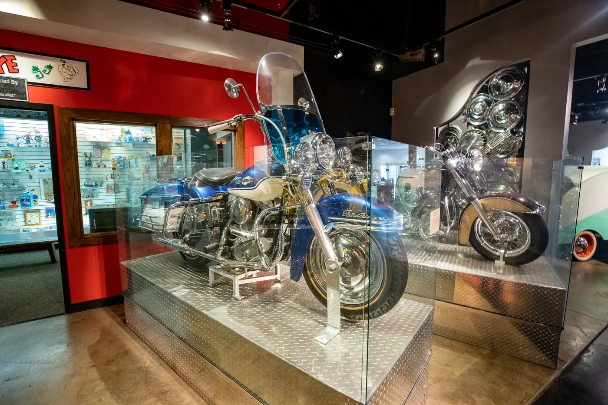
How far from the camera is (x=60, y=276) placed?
13.6 feet

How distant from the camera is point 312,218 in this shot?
1563mm

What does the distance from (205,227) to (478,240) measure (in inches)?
102

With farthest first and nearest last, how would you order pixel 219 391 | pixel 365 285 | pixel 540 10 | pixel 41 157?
pixel 41 157 > pixel 540 10 > pixel 219 391 > pixel 365 285

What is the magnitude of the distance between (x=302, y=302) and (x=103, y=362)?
1671mm

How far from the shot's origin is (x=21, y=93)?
8.95 ft

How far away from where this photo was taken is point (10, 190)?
470 centimetres

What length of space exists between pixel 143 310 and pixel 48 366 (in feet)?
2.35

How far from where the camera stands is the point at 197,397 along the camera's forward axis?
75.5 inches

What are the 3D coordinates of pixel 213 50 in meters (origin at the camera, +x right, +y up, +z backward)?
(-0.99, 1.68, -3.24)

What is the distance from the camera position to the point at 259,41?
139 inches

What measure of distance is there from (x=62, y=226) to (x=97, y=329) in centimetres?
113

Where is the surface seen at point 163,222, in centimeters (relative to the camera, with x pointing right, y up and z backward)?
(-128, -19, -269)

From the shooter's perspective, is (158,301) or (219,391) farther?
(158,301)

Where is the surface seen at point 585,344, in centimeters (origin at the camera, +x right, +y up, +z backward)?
(235, -119, -246)

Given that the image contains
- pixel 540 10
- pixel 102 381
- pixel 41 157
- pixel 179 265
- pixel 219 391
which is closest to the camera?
pixel 219 391

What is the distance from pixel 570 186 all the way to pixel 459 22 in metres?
3.35

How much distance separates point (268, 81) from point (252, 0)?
2197 millimetres

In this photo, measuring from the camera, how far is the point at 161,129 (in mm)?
3424

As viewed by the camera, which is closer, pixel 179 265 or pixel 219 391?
pixel 219 391

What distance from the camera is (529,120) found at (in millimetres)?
3996

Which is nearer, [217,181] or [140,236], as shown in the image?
[217,181]

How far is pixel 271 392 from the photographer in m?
1.44
